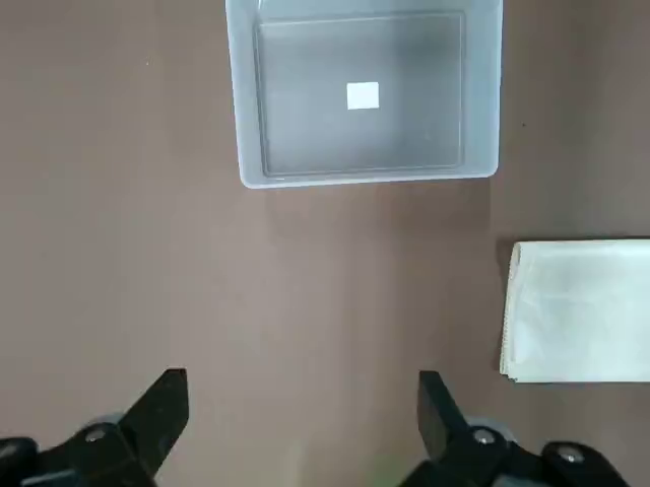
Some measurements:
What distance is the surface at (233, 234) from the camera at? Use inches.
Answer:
23.8 inches
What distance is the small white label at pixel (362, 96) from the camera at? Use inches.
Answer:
22.4 inches
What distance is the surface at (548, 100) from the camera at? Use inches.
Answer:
22.2 inches
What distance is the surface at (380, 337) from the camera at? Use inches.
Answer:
24.8 inches
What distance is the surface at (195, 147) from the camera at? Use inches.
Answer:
23.0 inches
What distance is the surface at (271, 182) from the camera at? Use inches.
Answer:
21.2 inches
